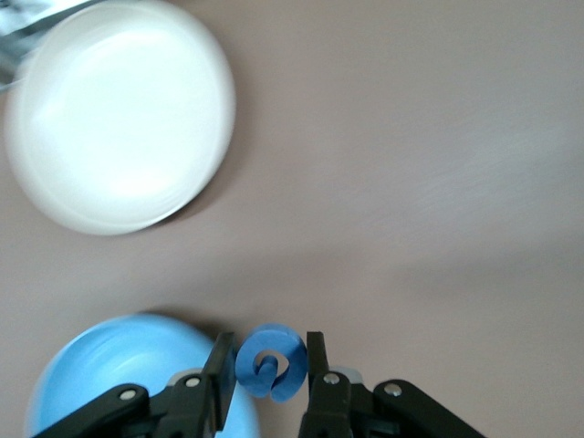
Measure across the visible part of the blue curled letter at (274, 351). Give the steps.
Actual size ≈ 3.1 cm
Endpoints: (263, 397), (282, 324)
Size in pixels = √((282 - 263)² + (397 - 324)²) = 75 px
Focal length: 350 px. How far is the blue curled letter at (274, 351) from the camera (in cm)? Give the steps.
Distance from the camera = focal length · actual size / size in pixels = 350 · 3.1 / 75 = 14.5 cm
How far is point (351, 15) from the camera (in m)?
0.298
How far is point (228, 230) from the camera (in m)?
0.310
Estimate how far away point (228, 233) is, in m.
0.310
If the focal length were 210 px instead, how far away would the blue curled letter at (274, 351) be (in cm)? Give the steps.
Distance from the camera = focal length · actual size / size in pixels = 210 · 3.1 / 75 = 8.7 cm
